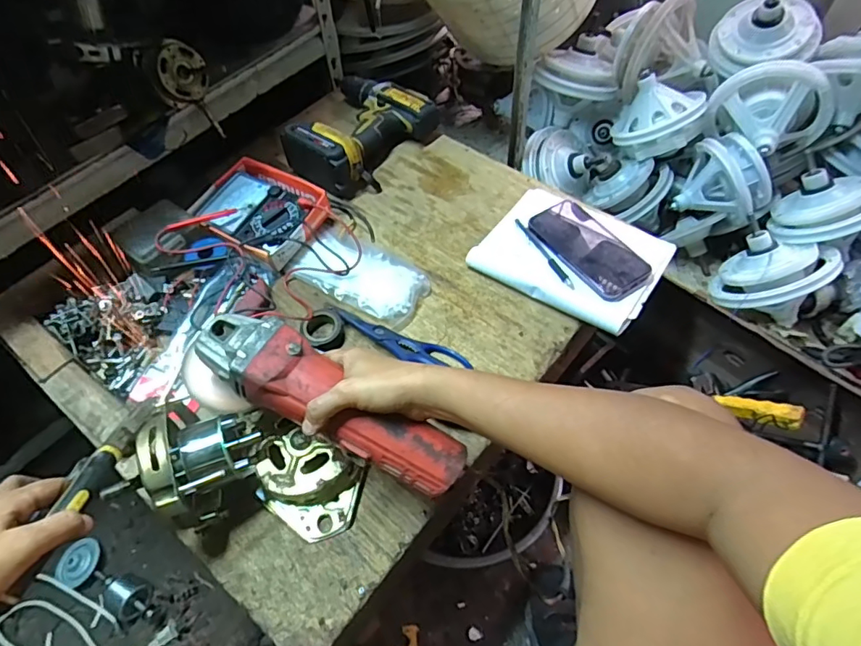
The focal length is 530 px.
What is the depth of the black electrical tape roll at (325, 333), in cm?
64.9
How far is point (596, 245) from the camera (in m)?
0.690
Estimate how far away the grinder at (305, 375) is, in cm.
47.9
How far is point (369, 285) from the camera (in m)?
0.686
